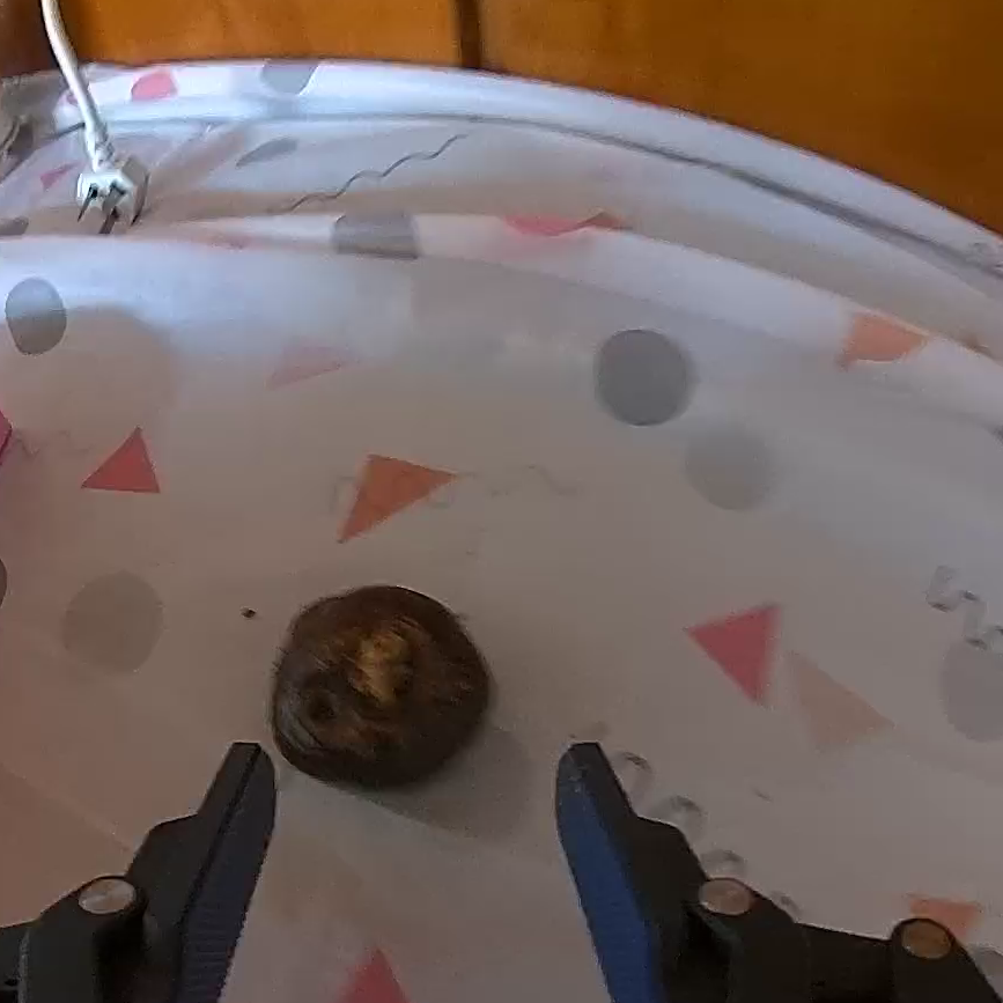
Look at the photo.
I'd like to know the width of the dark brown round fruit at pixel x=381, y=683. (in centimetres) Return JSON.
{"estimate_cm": 4.7}
